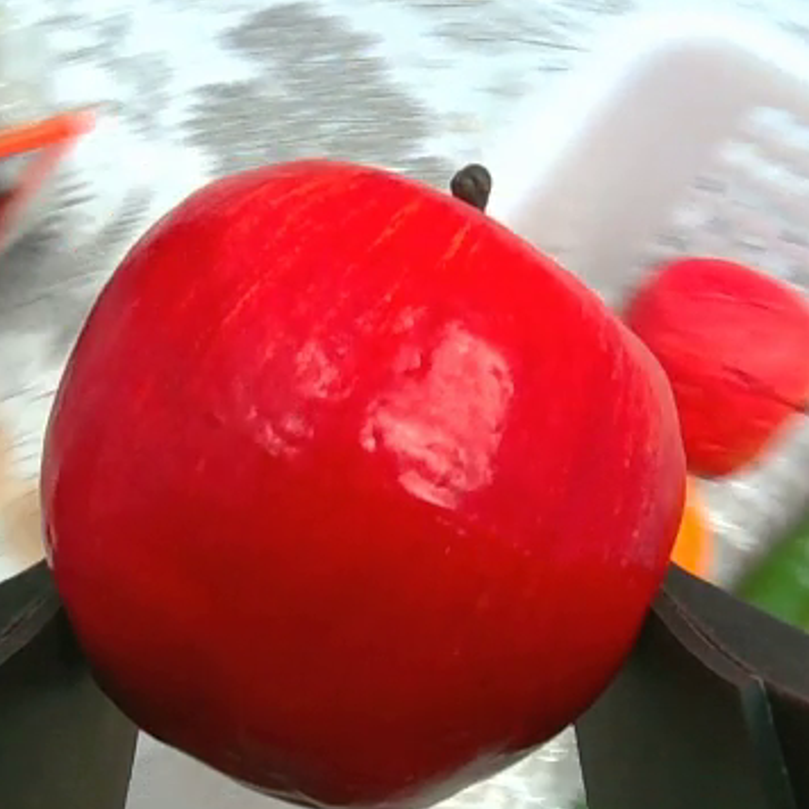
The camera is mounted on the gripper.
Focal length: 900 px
Confirm or deny: the glossy red fake fruit seen at (364, 471) is wider than 10 centimeters.
No
Is the glossy red fake fruit seen at (364, 471) nearer the camera than the green pepper seen at (805, 569), or is it the reverse?
The glossy red fake fruit
